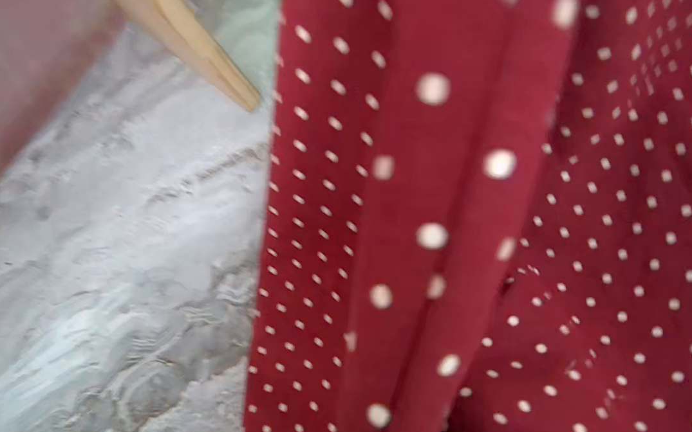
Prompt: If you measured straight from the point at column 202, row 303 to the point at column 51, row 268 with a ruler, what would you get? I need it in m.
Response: The distance is about 0.170m.

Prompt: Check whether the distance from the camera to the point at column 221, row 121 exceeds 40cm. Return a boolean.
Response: false

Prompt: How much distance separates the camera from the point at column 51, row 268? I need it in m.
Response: Roughly 0.351m.

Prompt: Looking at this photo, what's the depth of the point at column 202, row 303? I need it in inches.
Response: Looks like 11.2in.

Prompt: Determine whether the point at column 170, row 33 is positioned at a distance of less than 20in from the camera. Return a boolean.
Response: true

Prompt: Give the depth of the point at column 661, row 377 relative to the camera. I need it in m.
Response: About 0.179m from the camera.

